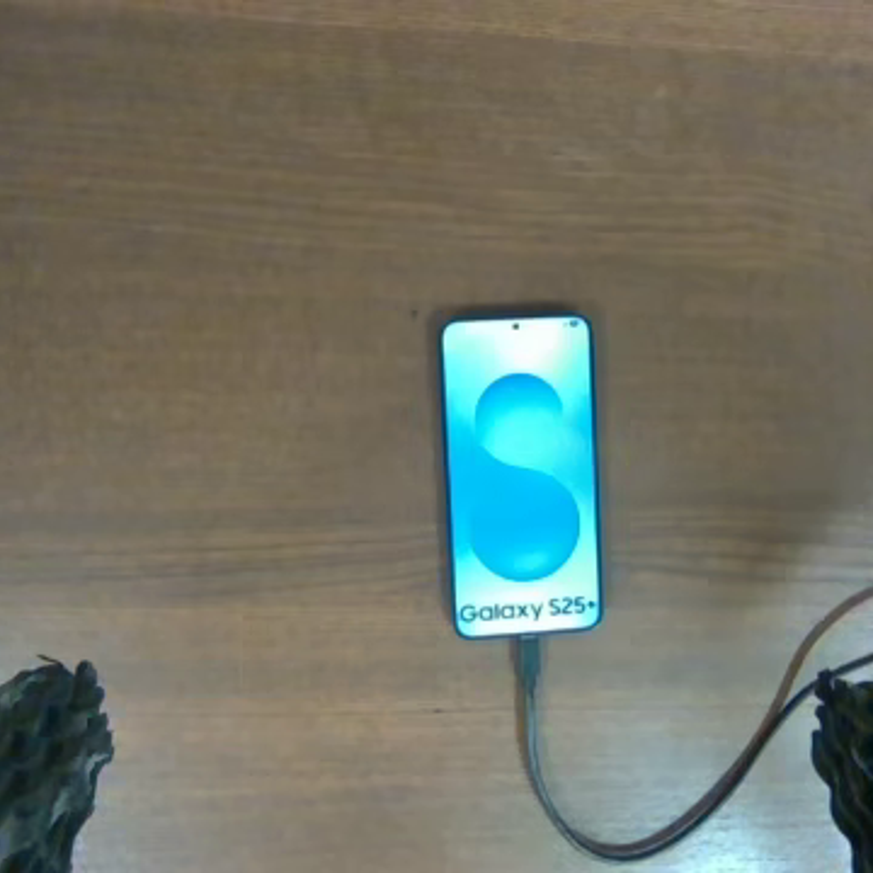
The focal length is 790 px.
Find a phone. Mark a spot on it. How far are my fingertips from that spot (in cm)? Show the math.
Where the fingertips would meet: pixel (468, 717), depth ≈ 9.5 cm
Phone: pixel (520, 459), depth ≈ 38.9 cm
Forward = object depth − fingertip depth = 38.9 − 9.5 = 29.4 cm
Right of the fingertips ≈ 2.2 cm
Down from the fingertips ≈ -2.3 cm
Total distance = √(forward² + right² + down²) = √(29.4² + 2.2² + (-2.3)²) = 29.6 cm
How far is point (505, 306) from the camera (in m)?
0.392
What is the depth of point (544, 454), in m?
0.390
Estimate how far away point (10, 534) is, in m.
0.372
